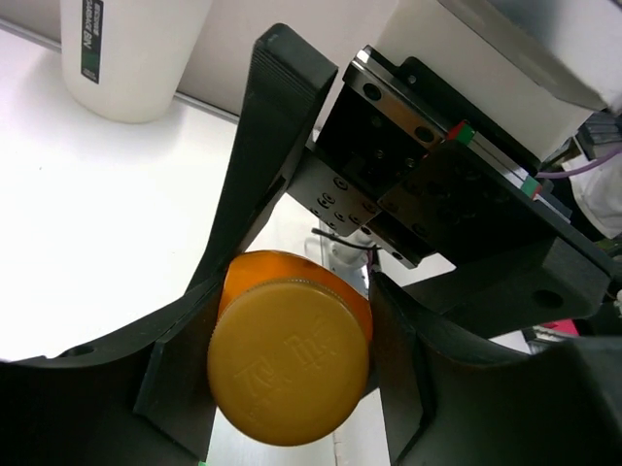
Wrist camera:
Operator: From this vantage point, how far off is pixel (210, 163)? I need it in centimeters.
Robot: 63.8 centimeters.
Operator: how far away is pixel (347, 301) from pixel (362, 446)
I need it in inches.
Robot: approx 17.9 inches
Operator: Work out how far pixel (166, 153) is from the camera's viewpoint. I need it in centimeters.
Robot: Depth: 60.1 centimeters.
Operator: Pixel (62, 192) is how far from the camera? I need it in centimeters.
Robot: Approximately 47.9 centimeters.
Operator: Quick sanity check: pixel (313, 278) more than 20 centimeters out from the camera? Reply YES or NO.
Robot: NO
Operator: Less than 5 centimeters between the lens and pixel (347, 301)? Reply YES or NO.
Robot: NO
